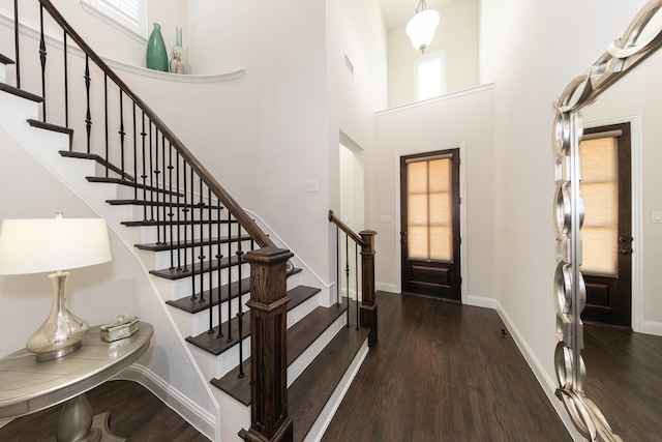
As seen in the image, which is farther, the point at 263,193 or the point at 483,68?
the point at 483,68

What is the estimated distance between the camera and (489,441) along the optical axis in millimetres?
1326

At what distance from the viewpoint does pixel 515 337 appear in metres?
2.31

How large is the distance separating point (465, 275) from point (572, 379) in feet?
6.76

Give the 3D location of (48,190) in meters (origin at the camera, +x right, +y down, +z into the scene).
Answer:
(-1.89, -0.20, 1.55)

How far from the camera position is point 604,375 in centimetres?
105

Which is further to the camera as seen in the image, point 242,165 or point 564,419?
point 242,165

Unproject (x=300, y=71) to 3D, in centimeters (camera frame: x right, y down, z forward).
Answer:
(-32, -158, 245)

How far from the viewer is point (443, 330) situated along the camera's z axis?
2.56m

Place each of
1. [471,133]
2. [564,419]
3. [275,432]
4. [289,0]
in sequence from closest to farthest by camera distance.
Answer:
[275,432] → [564,419] → [289,0] → [471,133]

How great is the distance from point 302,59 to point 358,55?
46.3 inches

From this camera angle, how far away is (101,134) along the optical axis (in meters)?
2.47

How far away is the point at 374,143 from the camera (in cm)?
384

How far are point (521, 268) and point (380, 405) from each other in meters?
1.78

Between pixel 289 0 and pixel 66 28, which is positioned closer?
pixel 66 28

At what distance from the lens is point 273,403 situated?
3.53 ft

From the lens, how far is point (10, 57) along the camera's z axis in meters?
2.03

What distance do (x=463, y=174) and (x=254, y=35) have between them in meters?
3.21

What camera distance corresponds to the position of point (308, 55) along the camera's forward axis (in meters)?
2.41

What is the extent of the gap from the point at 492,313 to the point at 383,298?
1.39 meters

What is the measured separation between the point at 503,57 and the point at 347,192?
2.42 m

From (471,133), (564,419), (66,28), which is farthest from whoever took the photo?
(471,133)

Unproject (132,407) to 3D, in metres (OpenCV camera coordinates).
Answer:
(-1.34, 1.26, 1.56)
